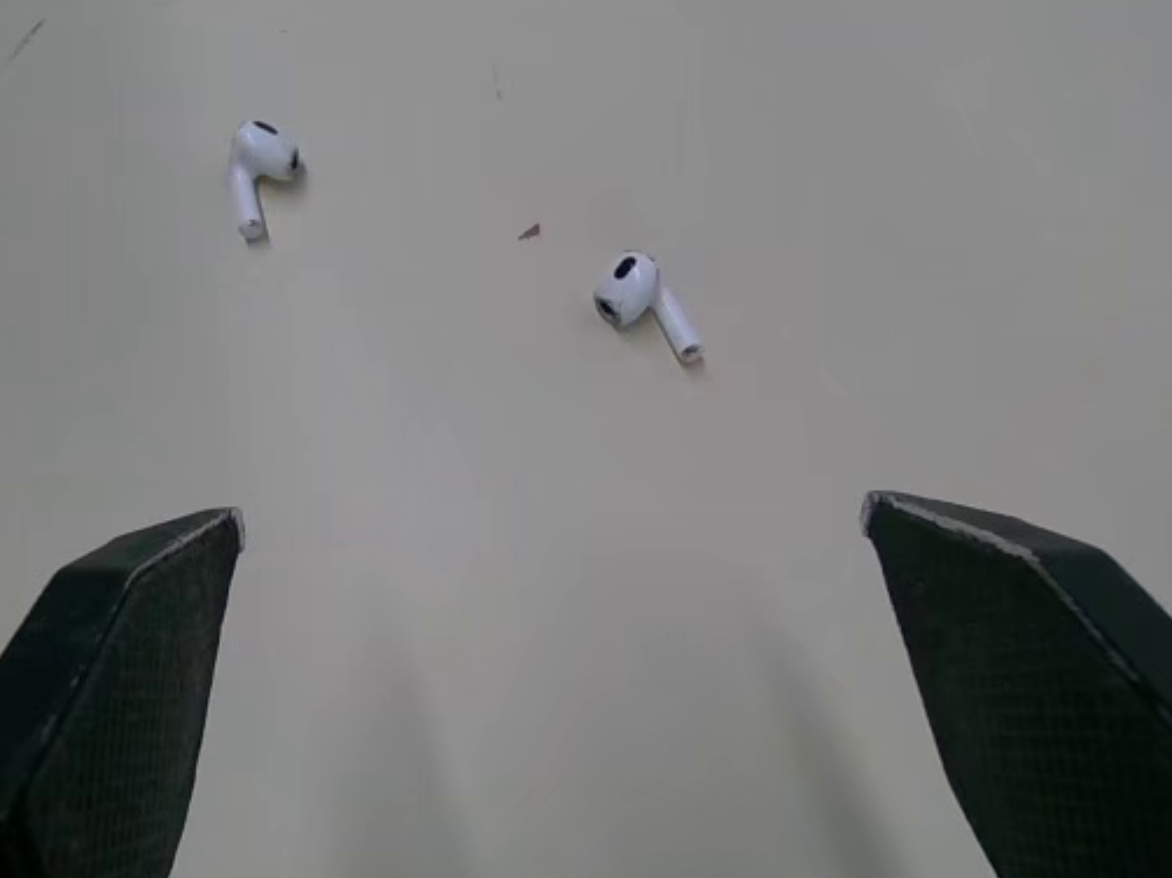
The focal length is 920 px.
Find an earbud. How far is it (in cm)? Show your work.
Position in the image: (260, 150)
Edge pixels: (236, 210), (278, 132)
Apparent size = √((278 − 236)² + (210 − 132)²) = 89 px
Real size ≈ 2.3 cm
Distance = focal length × real size / apparent size = 920 × 2.3 / 89 = 23.8 cm
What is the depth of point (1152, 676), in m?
0.062
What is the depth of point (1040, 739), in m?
0.073
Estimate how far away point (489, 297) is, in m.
0.225
